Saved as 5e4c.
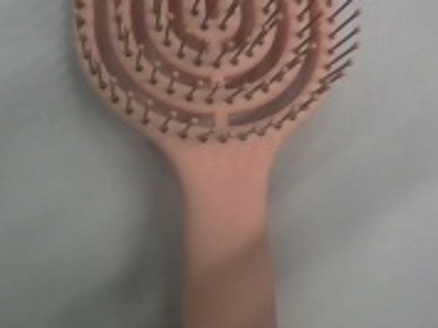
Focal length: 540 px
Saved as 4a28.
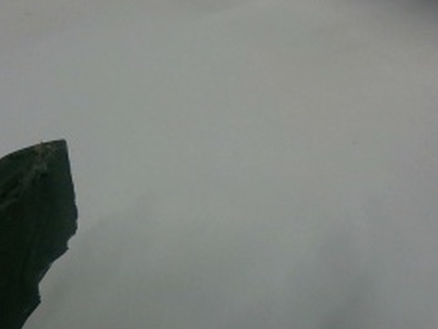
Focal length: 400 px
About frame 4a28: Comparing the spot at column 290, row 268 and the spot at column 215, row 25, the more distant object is the spot at column 215, row 25.
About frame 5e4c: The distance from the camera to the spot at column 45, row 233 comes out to 143 mm.
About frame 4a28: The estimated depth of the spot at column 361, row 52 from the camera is 279 mm.
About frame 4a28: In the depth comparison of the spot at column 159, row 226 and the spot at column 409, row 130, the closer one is the spot at column 159, row 226.
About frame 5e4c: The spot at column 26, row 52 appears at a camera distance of 147 mm.
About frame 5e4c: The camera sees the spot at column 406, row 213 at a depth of 158 mm.
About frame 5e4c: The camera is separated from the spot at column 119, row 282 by 144 mm.
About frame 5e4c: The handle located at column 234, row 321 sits 109 mm from the camera.
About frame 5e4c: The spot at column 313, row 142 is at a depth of 156 mm.
